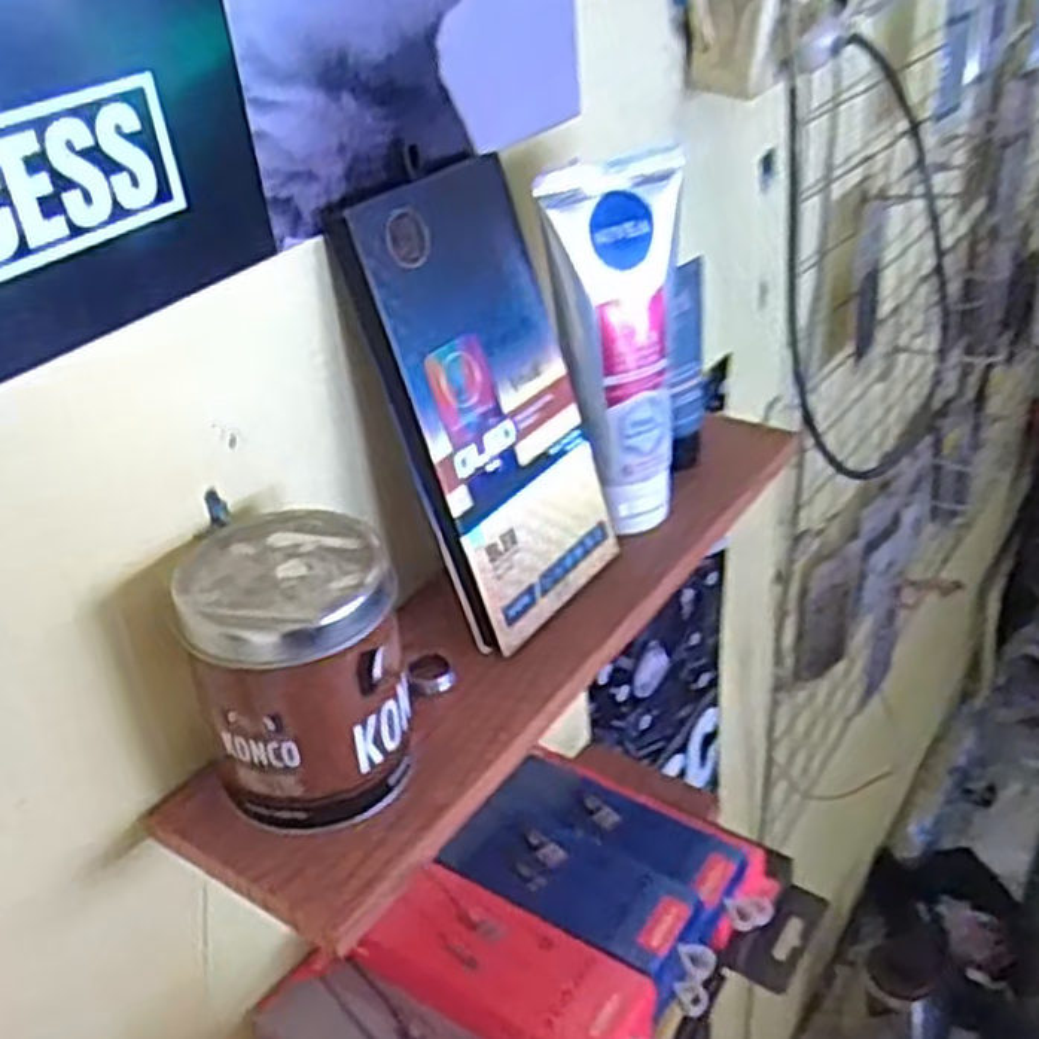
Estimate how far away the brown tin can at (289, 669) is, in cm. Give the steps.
Edge pixels: (293, 509), (293, 831)
True span ~ 11.9 cm
Span in pixels = 831 - 509 = 322 px
Focal length ~ 1090 px
Distance from the camera = focal length * true span / span in pixels = 1090 * 11.9 / 322 = 40.3 cm
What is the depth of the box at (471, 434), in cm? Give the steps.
Edge pixels: (406, 182), (561, 607)
True span ~ 19.5 cm
Span in pixels = sqrt((561 - 406)**2 + (607 - 182)**2) = 452 px
Distance from the camera = focal length * true span / span in pixels = 1090 * 19.5 / 452 = 47.0 cm
